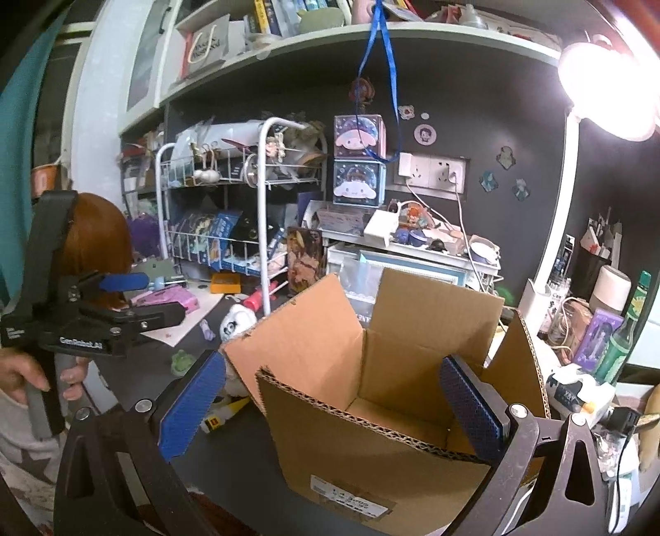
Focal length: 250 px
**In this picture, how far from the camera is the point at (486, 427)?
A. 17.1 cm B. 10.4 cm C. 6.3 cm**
C

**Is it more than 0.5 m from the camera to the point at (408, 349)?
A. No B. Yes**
A

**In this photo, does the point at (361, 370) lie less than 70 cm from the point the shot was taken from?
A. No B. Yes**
B

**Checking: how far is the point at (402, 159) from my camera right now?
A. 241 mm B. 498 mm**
B

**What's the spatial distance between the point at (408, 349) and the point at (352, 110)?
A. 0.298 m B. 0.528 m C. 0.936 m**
B

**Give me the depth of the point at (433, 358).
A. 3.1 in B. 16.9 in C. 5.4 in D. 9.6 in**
D

